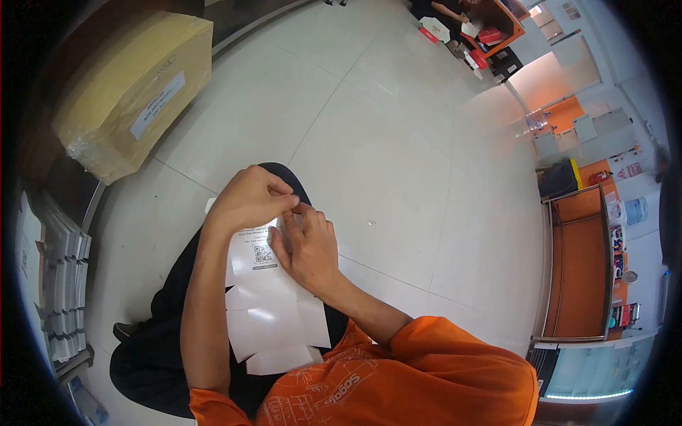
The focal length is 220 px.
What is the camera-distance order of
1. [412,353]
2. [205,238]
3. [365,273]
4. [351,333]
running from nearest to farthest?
[205,238], [412,353], [351,333], [365,273]

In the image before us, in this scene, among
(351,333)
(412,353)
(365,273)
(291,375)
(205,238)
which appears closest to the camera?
(205,238)

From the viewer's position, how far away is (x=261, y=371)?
294 millimetres

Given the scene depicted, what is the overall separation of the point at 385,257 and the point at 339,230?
0.171 m

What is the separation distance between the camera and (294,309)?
1.149ft

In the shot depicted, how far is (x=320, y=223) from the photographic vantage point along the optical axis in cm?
32.3

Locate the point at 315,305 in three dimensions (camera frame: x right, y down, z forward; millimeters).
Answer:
(-51, 157, 354)

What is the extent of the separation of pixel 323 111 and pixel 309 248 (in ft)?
1.736

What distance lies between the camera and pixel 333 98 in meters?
0.678

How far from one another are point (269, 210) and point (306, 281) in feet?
0.385

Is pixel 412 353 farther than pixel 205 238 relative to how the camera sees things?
Yes

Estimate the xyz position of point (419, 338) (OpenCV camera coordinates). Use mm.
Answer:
(114, 190, 283)

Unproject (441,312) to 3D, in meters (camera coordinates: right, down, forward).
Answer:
(0.363, 0.369, 0.707)

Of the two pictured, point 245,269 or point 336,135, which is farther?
point 336,135

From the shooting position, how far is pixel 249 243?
316 mm

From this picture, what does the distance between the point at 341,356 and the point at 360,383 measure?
9.3cm

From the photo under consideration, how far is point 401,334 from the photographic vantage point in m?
0.314

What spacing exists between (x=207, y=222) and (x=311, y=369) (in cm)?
29.6

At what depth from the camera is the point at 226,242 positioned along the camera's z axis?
0.210m

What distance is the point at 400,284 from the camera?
65.2 centimetres

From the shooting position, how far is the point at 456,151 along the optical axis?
0.928m

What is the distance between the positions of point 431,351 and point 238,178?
0.343m

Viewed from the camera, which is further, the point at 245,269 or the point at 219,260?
the point at 245,269
